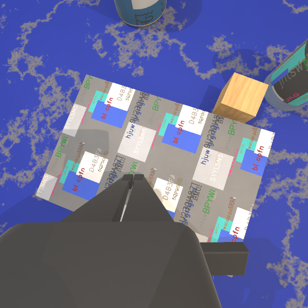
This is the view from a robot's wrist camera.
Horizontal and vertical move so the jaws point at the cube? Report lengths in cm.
Right by 10.3 centimetres and up by 7.6 centimetres.
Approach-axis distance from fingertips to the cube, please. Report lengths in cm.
1.6 centimetres.
